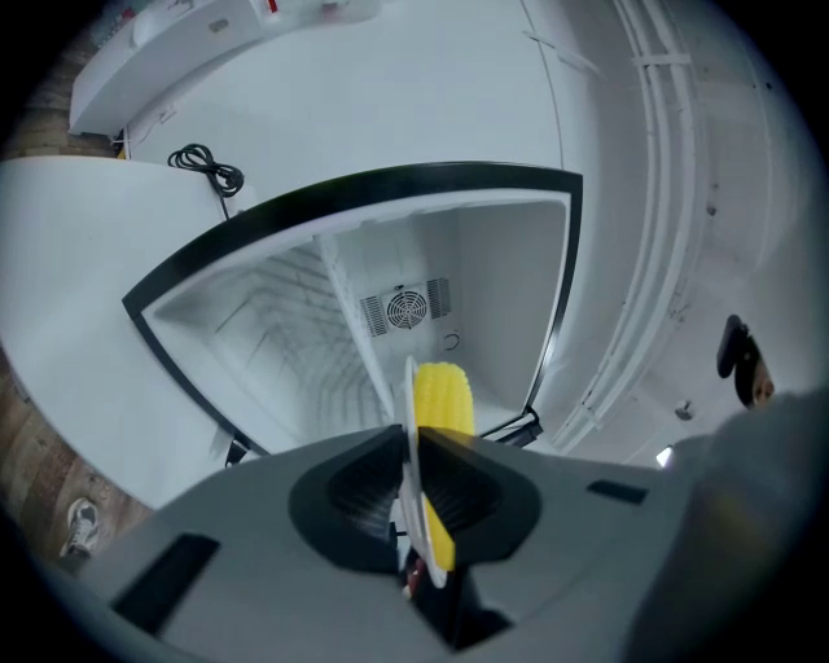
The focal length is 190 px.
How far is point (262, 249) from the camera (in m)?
0.103
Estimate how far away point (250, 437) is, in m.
0.184
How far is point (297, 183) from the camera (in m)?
0.339
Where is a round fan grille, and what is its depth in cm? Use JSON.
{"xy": [407, 310], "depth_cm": 38.2}
